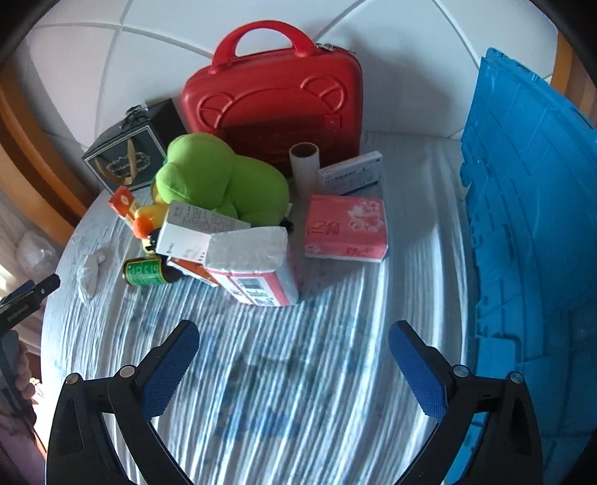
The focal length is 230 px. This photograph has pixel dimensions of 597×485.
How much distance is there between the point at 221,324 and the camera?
1.004 feet

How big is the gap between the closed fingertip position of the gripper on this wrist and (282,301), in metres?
0.159

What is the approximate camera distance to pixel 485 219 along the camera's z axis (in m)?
0.201

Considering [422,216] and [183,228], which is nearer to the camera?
[183,228]

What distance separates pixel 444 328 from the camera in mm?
254

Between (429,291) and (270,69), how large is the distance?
38.4 centimetres

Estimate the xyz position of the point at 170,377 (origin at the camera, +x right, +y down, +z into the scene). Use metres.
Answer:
(-0.049, 0.049, 0.073)

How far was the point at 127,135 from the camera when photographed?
0.347 meters

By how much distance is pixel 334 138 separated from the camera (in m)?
0.334

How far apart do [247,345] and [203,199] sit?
197mm

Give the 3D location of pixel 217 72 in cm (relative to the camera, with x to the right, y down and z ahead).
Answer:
(-11.2, -26.8, 24.4)

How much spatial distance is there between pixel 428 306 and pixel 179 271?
0.372 meters

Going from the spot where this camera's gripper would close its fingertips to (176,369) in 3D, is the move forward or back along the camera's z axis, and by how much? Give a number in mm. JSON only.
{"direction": "back", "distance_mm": 51}

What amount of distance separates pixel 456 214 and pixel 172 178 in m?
0.444

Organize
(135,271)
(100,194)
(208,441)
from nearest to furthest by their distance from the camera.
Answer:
1. (208,441)
2. (135,271)
3. (100,194)

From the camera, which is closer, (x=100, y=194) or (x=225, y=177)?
(x=225, y=177)

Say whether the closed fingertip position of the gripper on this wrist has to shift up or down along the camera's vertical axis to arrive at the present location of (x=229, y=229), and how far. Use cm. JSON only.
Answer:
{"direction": "up", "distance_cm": 6.8}

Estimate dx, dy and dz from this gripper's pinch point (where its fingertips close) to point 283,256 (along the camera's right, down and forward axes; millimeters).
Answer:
(-11, -35, 87)

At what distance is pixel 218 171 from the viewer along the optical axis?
26.2 cm

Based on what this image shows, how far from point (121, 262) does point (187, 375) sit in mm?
291

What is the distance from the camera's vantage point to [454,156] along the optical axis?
1.352ft

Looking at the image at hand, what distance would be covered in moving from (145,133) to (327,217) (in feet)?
1.354

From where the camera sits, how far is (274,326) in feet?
0.972

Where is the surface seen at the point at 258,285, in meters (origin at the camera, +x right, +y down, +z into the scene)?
(-0.037, 0.032, 0.237)

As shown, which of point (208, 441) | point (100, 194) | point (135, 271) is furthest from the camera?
point (100, 194)

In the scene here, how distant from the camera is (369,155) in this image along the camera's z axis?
0.337 meters

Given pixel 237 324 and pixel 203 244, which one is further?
pixel 237 324
